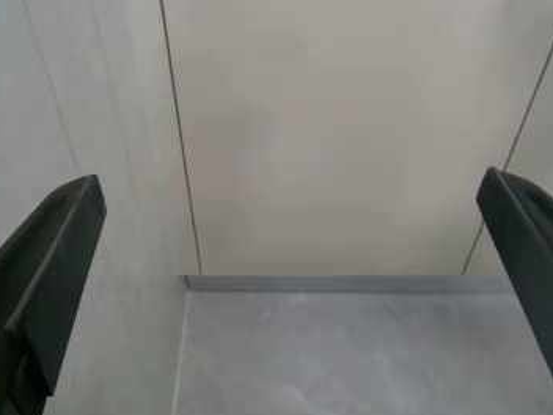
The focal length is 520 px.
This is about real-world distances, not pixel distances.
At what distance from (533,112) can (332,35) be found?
26.1 cm

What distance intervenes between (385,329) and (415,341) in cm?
5.1

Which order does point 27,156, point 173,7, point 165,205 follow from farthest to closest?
1. point 165,205
2. point 173,7
3. point 27,156

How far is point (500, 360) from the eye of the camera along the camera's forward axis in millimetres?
832

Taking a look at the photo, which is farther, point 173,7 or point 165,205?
point 165,205

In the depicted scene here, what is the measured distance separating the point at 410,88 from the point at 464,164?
0.14 metres

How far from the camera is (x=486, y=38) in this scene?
0.53 meters

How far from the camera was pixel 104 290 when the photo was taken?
0.43 meters

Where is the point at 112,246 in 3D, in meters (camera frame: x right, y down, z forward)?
(-0.146, 0.034, 0.447)

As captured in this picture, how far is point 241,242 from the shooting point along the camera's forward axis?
0.74m

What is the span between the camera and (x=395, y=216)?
70.9 centimetres

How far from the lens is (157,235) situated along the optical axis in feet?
2.08

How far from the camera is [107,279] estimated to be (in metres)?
0.43

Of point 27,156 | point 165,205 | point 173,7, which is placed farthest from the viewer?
point 165,205

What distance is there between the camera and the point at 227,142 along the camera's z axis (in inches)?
24.18

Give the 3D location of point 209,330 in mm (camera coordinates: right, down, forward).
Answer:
(-113, 208, 857)

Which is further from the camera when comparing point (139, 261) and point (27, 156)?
point (139, 261)

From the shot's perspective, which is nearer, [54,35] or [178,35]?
[54,35]

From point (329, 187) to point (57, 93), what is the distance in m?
0.42

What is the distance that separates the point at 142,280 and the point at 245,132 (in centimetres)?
20.8

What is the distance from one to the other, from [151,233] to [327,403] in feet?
1.27

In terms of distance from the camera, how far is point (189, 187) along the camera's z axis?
66.4 centimetres

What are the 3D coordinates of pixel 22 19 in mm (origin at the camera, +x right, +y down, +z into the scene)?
(-134, -99, 263)
